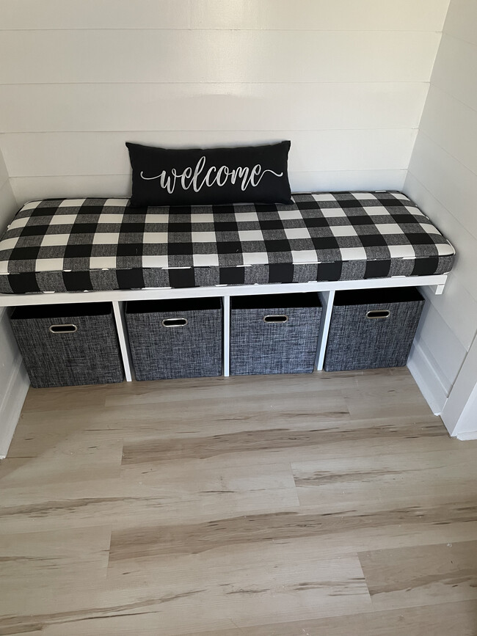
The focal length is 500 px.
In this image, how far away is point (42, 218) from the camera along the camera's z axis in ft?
6.10

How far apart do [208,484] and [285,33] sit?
1.62 metres

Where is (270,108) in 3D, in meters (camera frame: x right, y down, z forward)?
(0.13, -0.83, 1.97)

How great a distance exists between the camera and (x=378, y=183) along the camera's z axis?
2.20m

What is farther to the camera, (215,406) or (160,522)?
(215,406)

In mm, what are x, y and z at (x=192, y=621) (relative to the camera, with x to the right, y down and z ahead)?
(-121, 804, 1317)

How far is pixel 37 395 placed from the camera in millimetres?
1943

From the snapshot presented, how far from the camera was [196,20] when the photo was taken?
1768mm

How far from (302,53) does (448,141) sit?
63 cm

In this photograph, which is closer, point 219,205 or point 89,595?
point 89,595

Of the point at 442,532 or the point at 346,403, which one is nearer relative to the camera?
the point at 442,532

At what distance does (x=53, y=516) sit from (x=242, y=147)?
149 centimetres

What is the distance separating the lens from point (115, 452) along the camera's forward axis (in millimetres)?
1736

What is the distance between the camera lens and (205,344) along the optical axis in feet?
6.27

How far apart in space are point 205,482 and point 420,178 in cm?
147

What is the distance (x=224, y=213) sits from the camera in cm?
193

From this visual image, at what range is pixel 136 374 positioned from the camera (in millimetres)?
1977

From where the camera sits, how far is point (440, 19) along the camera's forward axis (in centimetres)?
183

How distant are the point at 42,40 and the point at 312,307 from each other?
136 cm

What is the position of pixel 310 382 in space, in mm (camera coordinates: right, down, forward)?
(293, 262, 2020)

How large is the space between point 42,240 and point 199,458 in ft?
3.09
